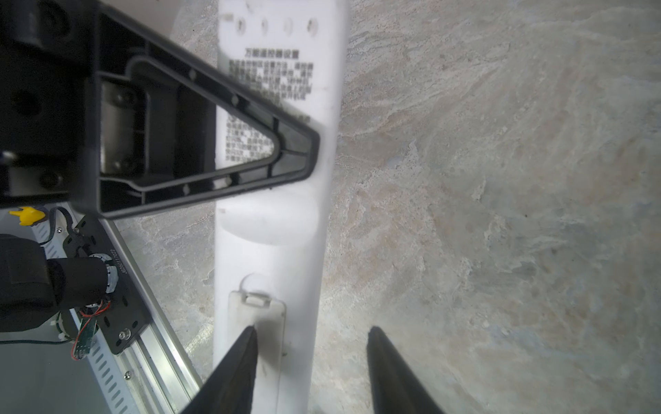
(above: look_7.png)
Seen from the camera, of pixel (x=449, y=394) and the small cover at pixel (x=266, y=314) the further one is pixel (x=449, y=394).
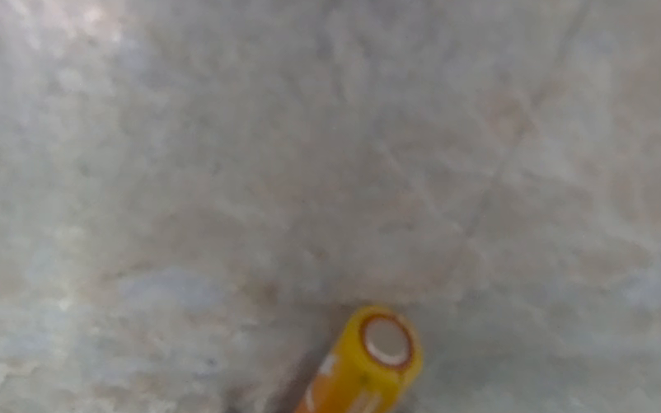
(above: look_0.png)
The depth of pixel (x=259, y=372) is 3 inches.
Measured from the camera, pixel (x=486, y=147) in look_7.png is 10 inches away.
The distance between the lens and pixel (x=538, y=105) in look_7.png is 9 inches.
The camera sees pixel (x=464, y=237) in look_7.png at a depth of 9 inches.
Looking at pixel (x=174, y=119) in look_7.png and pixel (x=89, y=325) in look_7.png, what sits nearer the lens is pixel (x=174, y=119) in look_7.png.
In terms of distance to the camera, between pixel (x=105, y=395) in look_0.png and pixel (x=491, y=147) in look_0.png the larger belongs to pixel (x=105, y=395) in look_0.png.
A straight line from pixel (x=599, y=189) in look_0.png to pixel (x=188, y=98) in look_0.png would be 2 inches long.
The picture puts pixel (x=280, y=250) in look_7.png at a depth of 4 inches.
